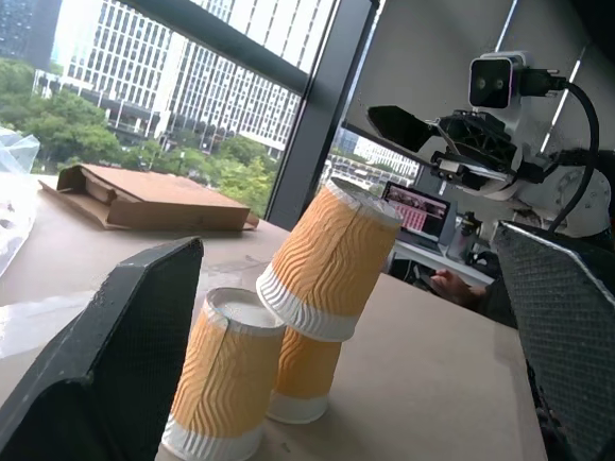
**Any top cup in view? Return a boolean.**
True

**Please report the distance between the lens and pixel (51, 257). (in inches)**
Approximately 16 in.

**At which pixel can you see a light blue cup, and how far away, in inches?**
I'd need a view that shows the light blue cup, and this one doesn't.

